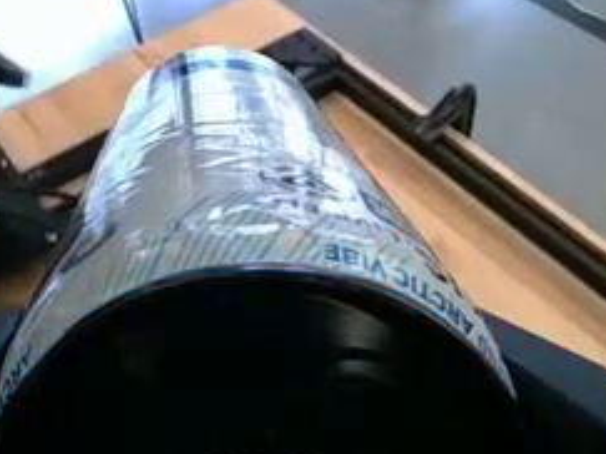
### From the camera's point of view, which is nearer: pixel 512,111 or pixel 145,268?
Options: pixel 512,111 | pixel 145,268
pixel 145,268

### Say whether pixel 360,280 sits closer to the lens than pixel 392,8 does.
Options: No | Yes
Yes

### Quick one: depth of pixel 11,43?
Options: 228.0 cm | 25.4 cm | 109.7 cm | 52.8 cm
228.0 cm

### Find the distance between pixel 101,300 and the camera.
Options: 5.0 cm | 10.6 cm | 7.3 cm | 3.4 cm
7.3 cm

